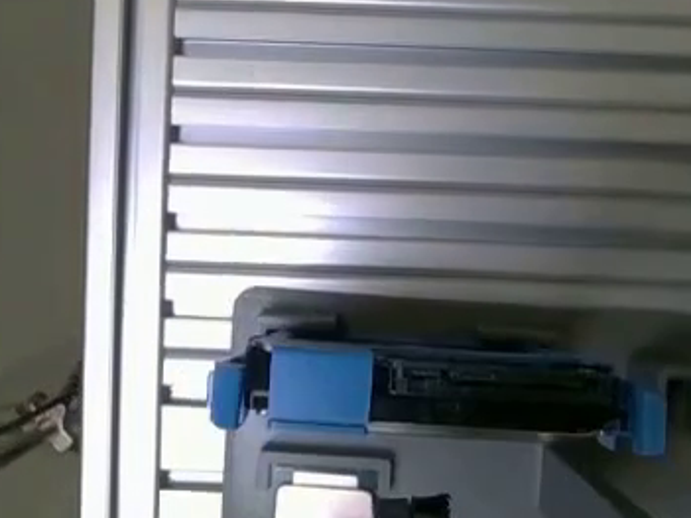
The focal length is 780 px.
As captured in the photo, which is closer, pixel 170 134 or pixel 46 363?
pixel 170 134

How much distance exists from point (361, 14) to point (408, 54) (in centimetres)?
2.8

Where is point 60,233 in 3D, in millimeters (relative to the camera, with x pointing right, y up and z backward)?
(-430, 38, -1177)

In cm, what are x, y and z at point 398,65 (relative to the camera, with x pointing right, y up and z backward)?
(2.4, 8.8, -36.1)

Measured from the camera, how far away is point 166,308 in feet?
1.184

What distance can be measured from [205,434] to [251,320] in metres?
0.057

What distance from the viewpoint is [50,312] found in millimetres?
1174

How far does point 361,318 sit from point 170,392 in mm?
95

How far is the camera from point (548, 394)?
203 millimetres

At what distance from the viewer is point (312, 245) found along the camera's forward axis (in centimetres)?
35.8

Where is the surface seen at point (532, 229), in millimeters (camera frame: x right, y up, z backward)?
(85, 13, -357)

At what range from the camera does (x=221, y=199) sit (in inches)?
14.18

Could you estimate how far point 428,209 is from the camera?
0.358m

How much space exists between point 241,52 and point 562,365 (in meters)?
0.223

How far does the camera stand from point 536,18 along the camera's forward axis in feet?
1.179

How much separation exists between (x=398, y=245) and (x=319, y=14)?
111mm

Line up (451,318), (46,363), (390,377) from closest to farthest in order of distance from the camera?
1. (390,377)
2. (451,318)
3. (46,363)

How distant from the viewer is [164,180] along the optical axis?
0.363 metres

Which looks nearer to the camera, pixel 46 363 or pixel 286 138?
pixel 286 138

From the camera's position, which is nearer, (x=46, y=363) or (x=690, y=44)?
(x=690, y=44)

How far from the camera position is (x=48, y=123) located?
1.182 metres

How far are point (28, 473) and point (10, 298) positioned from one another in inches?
10.61

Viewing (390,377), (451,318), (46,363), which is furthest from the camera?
(46,363)
